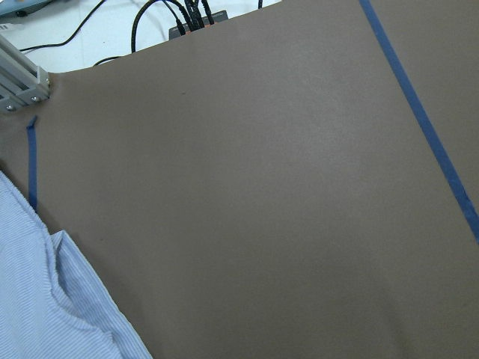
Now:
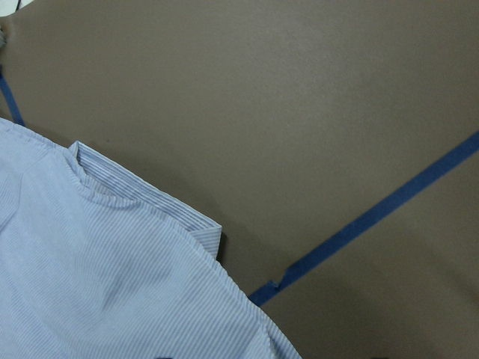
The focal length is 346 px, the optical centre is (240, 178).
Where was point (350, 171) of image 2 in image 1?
out of view
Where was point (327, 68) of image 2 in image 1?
[305, 272]
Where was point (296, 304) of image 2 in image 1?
out of view
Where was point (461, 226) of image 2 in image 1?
out of view
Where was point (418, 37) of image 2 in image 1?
[386, 284]
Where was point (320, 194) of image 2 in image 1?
out of view
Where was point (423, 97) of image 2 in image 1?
[370, 341]
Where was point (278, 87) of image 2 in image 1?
[259, 266]
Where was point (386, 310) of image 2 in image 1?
out of view
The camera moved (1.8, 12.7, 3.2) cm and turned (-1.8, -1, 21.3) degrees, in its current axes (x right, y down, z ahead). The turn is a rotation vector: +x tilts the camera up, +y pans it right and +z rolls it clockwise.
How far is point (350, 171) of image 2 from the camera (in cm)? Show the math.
Same point in image 1: out of view, so can't triangulate
Depth ≈ 23.9 cm
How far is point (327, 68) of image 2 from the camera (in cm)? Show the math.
Same point in image 1: (305, 272)
Lens distortion: small
Corrected for the turn = (305, 272) rotated by (1.8, 1, -21.3) degrees = (338, 230)
Disparity in y = 230 - 68 = 162 px
Pixels from centre = 230 - 178 = 52 px
Depth = (focal length · move down - pixels from centre · move ahead) / disparity = (346 · 12.7 - 52 · 3.2) / 162 = (4394.2 - 166.4) / 162 = 4227.8 / 162 = 26.1 cm
